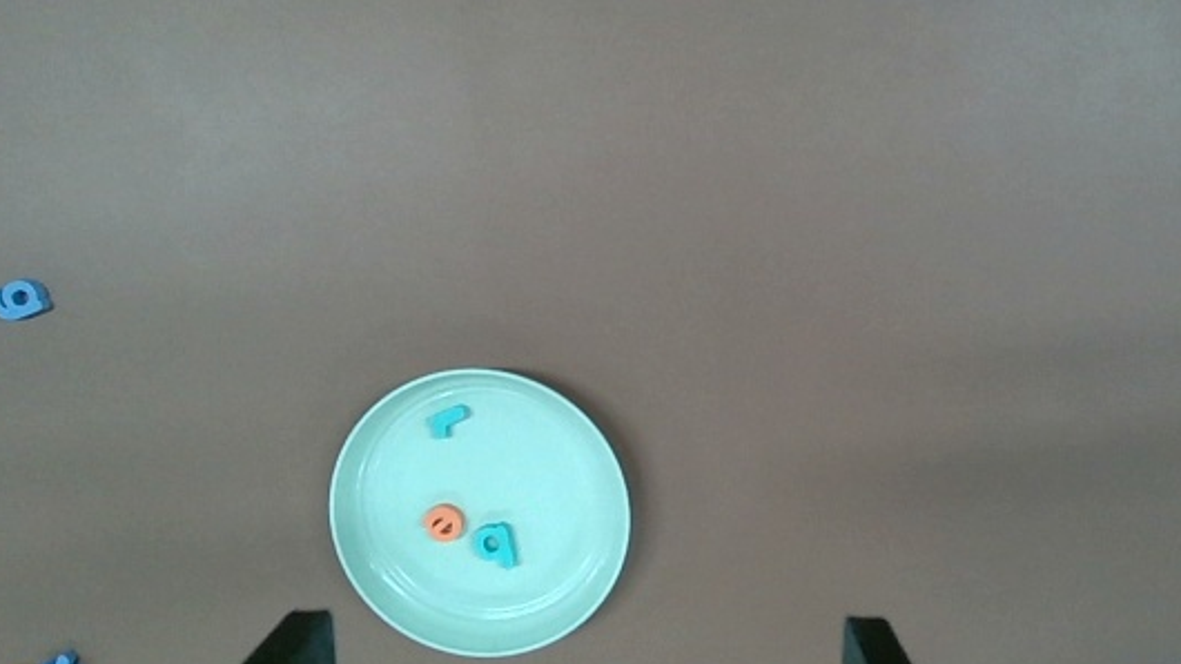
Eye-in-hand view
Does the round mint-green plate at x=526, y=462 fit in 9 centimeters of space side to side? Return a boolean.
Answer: False
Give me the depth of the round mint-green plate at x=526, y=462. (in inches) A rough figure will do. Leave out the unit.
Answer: 23
